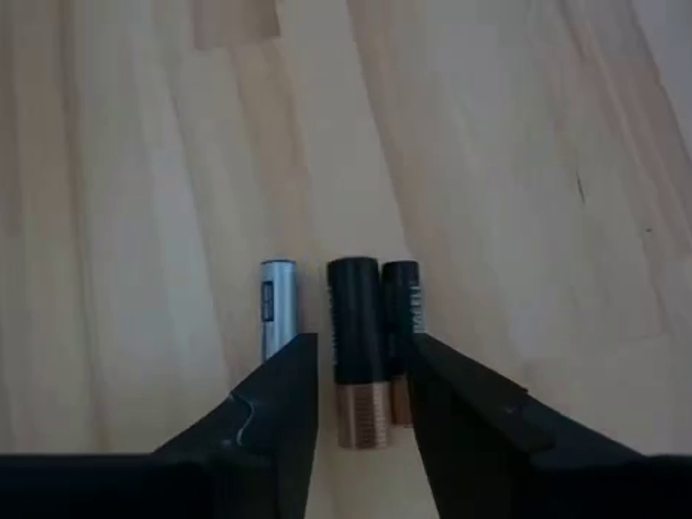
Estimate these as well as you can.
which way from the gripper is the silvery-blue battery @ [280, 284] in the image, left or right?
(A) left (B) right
A
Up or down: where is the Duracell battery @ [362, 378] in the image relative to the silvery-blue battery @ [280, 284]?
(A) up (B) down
B
